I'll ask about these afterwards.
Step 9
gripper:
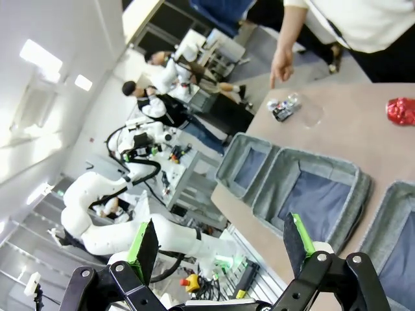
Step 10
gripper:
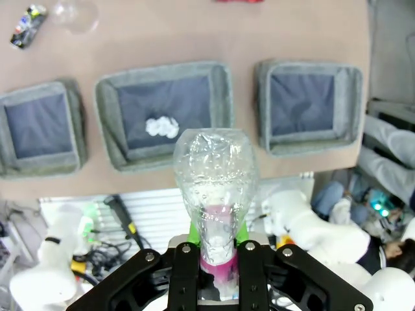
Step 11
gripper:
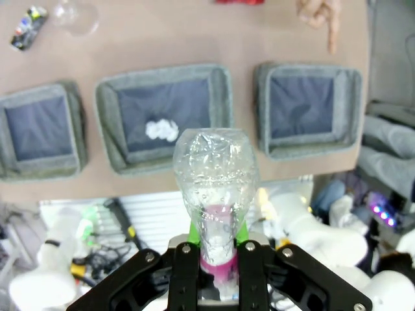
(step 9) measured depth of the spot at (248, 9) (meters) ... 1.70
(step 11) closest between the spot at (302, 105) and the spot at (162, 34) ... spot at (162, 34)
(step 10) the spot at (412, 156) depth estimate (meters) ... 0.96
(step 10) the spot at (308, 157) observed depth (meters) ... 0.66
